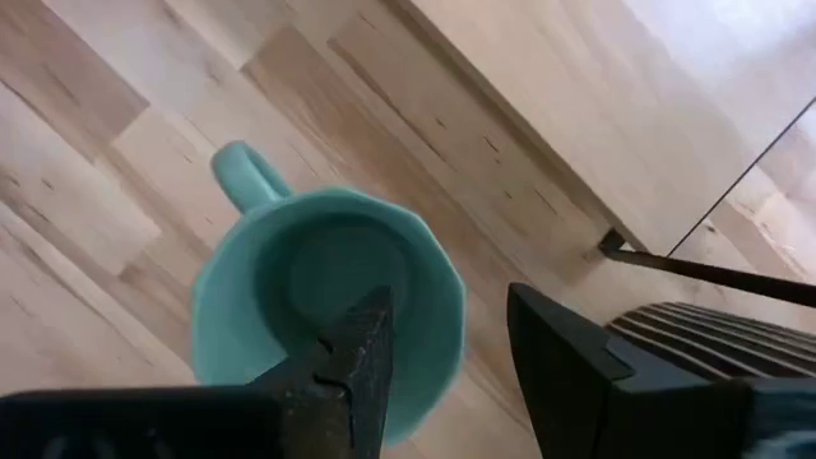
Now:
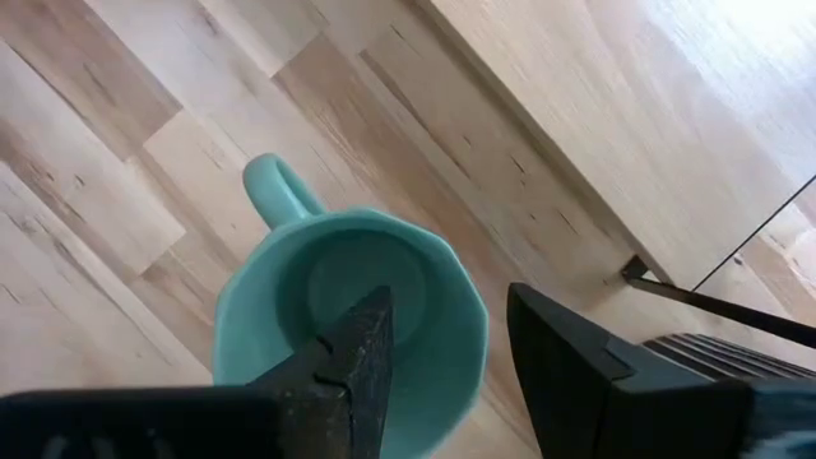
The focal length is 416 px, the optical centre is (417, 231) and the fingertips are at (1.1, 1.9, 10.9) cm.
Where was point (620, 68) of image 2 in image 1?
[585, 41]
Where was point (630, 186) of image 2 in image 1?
[602, 159]
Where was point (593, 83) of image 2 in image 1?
[560, 58]
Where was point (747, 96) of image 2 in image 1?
[710, 66]
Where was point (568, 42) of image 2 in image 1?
[532, 18]
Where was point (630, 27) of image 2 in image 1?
[593, 1]
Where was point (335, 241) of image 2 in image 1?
[312, 226]
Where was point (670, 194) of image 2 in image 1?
[640, 165]
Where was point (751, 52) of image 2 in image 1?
[710, 20]
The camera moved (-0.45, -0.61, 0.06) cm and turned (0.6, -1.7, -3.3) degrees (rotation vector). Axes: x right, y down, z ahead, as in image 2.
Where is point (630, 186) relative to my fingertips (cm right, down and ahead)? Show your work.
Match in image 1: (602, 159)
Lens distortion: small, but the parallax is too slight for a reliable depth
Estimated depth ≈ 18.8 cm
Right of the camera = (x − centre x) × depth / focal length = (630 − 417) × 18.8 / 416 = 9.6 cm
Down from the camera = (y − centre y) × depth / focal length = (186 − 231) × 18.8 / 416 = -2.0 cm
Offset = (right, down, depth) − fingertips = (9.6, -2.0, 18.8) − (1.1, 1.9, 10.9) = (8.5, -3.9, 7.9) cm
Is that point where the fingertips would close? no
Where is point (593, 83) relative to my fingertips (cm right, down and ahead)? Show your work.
Match in image 1: (560, 58)
Lens distortion: small
Without the rotation = (560, 58) rotated by (-0.6, 1.7, 3.3) degrees = (583, 70)
Disparity in y = 70 − 83 = -13 px
Pixels from centre = 70 − 231 = -161 px
Depth = (focal length × move down − pixels from centre × move ahead) / disparity = (416 × (-0.61) − (-161) × 0.06) / (-13) = (-253.76 − (-9.66)) / (-13) = -244.1 / (-13) = 18.8 cm
Right of the camera = (x − centre x) × depth / focal length = (593 − 417) × 18.8 / 416 = 8.0 cm
Down from the camera = (y − centre y) × depth / focal length = (83 − 231) × 18.8 / 416 = -6.7 cm
Offset = (right, down, depth) − fingertips = (8.0, -6.7, 18.8) − (1.1, 1.9, 10.9) = (6.9, -8.6, 7.9) cm
Is that point where the fingertips would close? no
